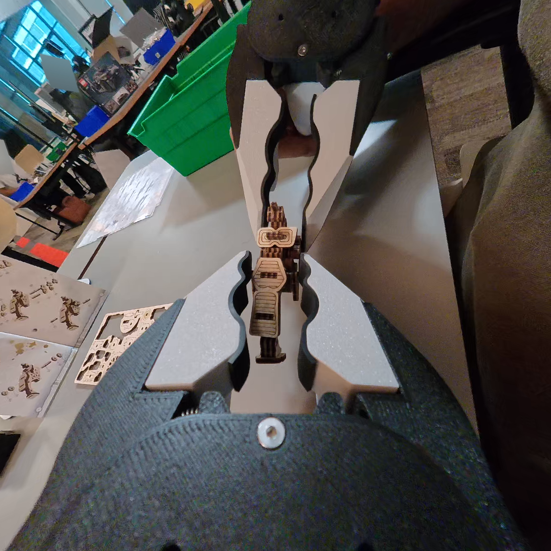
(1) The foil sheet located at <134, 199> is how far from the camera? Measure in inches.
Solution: Maybe 20.4 in.
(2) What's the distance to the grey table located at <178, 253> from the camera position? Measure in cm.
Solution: About 31.8 cm.
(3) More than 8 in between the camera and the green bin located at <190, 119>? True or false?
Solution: True
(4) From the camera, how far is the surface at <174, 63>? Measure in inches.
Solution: I'd say 87.5 in.
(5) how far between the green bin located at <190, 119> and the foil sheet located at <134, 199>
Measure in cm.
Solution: Just about 26.9 cm.
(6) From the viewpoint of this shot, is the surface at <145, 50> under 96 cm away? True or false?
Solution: False
